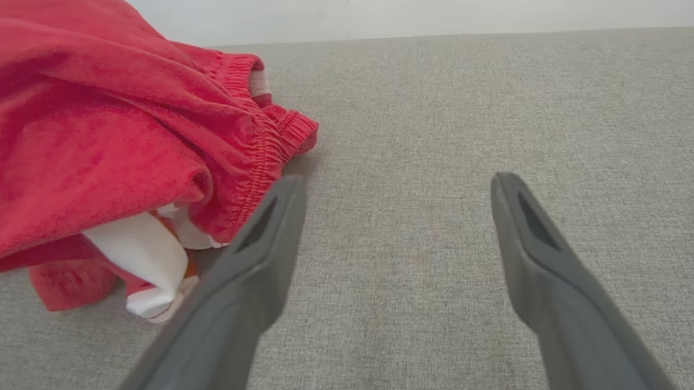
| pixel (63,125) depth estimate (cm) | 19 |
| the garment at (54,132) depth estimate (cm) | 19 |
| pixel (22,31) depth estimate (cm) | 18 |
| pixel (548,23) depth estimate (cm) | 57 |
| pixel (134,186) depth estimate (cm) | 18 |
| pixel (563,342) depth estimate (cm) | 7 |
